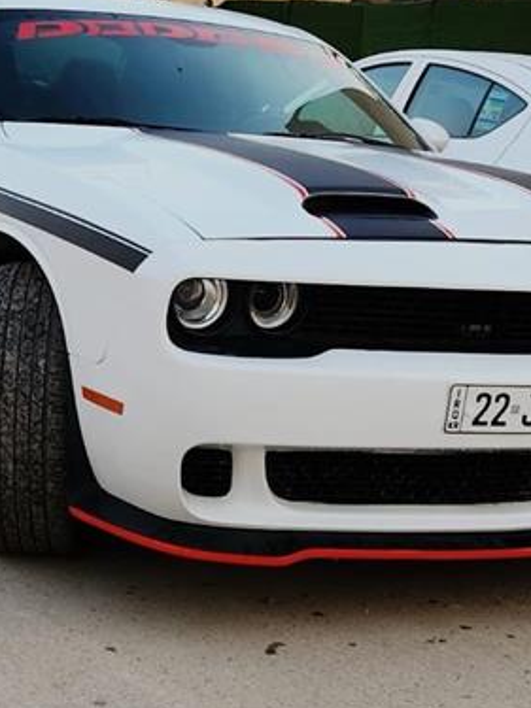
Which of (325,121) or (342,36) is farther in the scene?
(342,36)

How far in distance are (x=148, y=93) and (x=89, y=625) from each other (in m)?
1.71

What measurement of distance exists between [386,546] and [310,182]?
87 centimetres

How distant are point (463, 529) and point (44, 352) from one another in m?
1.03

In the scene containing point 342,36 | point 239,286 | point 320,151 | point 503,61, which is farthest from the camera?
point 342,36

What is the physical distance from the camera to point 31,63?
4491mm

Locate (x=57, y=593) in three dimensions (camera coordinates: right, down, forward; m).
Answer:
(-0.48, 0.56, 3.62)

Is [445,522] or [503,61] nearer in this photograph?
[445,522]

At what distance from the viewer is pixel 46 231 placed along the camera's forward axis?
355 centimetres

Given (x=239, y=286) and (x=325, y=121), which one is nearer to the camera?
(x=239, y=286)

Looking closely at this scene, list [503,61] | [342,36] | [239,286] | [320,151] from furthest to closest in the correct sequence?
[342,36] → [503,61] → [320,151] → [239,286]

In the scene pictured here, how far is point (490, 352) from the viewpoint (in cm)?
342

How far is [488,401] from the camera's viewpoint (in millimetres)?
3356

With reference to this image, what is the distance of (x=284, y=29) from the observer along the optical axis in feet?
17.1

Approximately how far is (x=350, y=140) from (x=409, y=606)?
5.02 feet

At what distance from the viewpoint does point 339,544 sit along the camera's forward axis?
133 inches

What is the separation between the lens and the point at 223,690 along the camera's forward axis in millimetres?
3182

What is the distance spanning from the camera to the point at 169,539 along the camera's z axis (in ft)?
10.9

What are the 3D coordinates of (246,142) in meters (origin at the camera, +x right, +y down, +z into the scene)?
(-0.05, -0.58, 4.18)

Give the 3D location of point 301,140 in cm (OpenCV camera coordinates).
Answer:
(10, -62, 442)

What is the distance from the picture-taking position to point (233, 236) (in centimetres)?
323

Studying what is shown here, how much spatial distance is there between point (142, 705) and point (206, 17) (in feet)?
8.72

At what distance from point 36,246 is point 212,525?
2.57 feet
